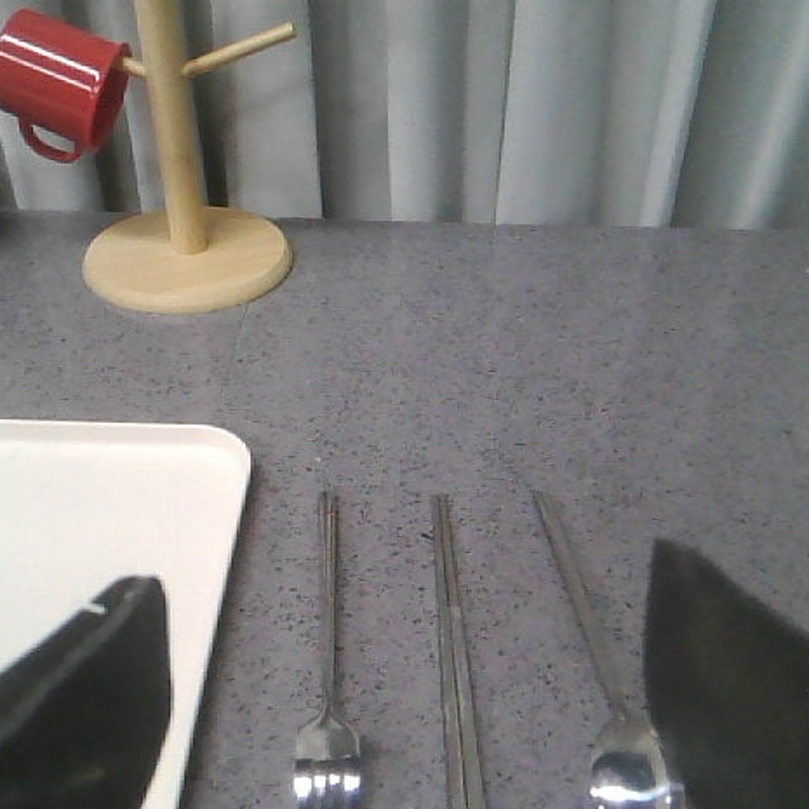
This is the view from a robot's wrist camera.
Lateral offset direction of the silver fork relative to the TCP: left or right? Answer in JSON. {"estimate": "left"}
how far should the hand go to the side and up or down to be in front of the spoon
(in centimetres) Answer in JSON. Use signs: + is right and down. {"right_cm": 8.5, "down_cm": 18.1}
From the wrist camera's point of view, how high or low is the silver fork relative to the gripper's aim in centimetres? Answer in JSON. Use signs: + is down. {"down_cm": 17.1}
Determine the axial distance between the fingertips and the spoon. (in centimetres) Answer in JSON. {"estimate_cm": 15.4}
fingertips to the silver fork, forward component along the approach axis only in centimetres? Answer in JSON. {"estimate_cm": 16.5}
